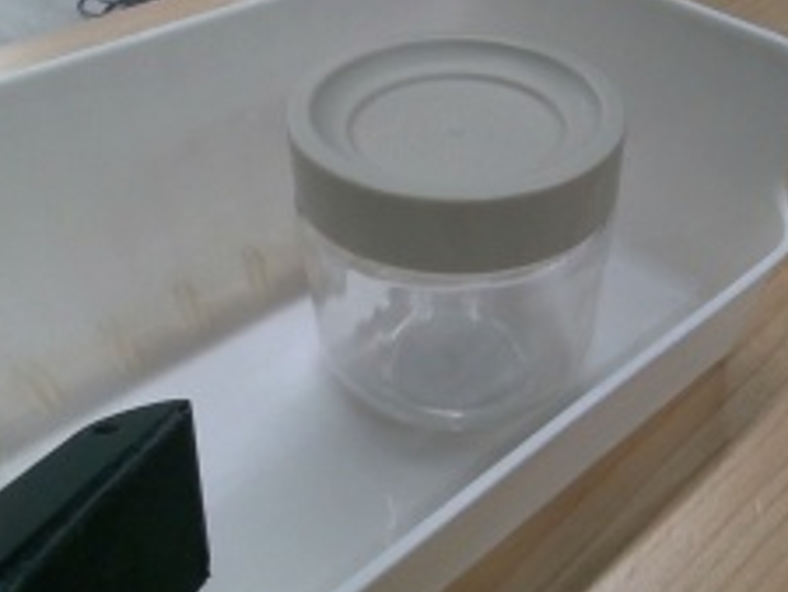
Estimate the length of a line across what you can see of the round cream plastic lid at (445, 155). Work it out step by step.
Real size ≈ 6.9 cm
Edge pixels: (295, 155), (618, 155)
Size in pixels = 618 − 295 = 323 px
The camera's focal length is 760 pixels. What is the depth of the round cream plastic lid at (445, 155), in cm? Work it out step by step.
Depth = focal length × real size / size in pixels = 760 × 6.9 / 323 = 16.2 cm
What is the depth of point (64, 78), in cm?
18.5
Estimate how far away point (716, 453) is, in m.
0.224
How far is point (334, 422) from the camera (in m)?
0.229
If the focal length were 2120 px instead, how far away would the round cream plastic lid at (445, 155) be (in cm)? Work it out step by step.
Depth = focal length × real size / size in pixels = 2120 × 6.9 / 323 = 45.3 cm
